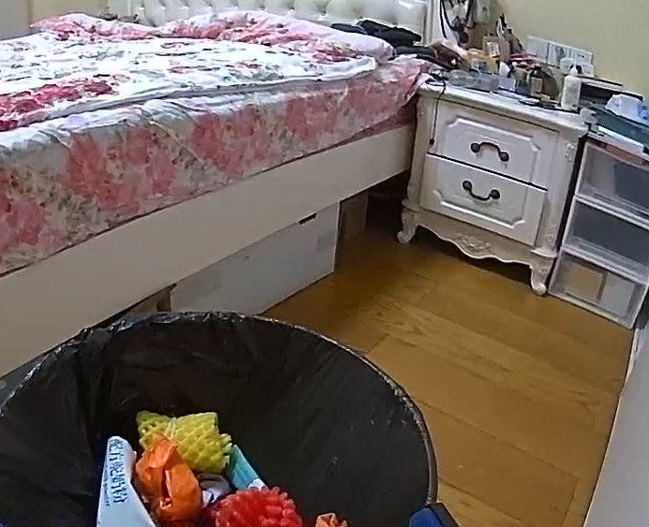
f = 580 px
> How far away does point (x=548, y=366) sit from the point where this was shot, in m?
1.428 meters.
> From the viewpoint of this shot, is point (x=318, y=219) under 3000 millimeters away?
Yes.
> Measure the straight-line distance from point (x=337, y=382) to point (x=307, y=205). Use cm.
107.5 centimeters.
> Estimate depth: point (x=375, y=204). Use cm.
209.6 centimeters.
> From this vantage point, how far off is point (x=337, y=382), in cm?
39.7 centimeters.
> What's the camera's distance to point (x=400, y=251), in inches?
75.2 inches.
